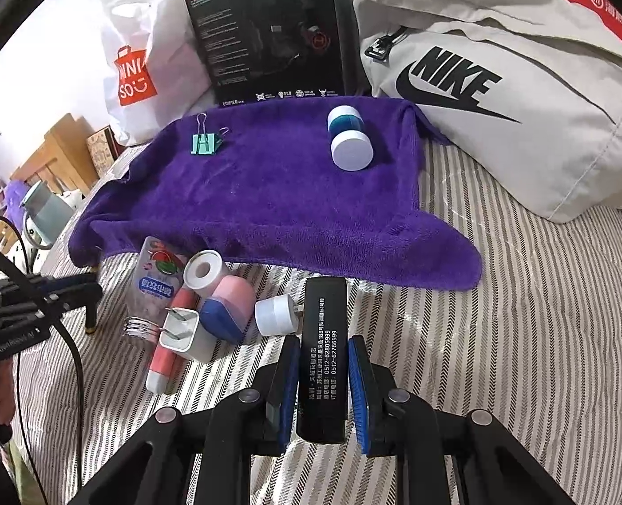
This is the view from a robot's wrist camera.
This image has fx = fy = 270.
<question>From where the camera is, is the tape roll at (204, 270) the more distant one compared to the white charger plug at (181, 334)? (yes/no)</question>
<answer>yes</answer>
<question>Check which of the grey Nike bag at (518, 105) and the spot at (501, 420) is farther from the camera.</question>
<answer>the grey Nike bag at (518, 105)</answer>
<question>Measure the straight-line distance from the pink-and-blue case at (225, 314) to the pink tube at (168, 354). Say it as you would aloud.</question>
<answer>six centimetres</answer>
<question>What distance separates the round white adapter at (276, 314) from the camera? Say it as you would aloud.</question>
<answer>fifteen centimetres</answer>
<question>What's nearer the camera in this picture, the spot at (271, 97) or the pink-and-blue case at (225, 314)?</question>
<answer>the pink-and-blue case at (225, 314)</answer>
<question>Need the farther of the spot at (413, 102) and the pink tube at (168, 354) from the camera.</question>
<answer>the spot at (413, 102)</answer>
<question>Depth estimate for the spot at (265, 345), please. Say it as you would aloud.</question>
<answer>sixteen centimetres</answer>
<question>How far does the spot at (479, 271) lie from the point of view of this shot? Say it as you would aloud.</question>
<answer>fifteen centimetres</answer>
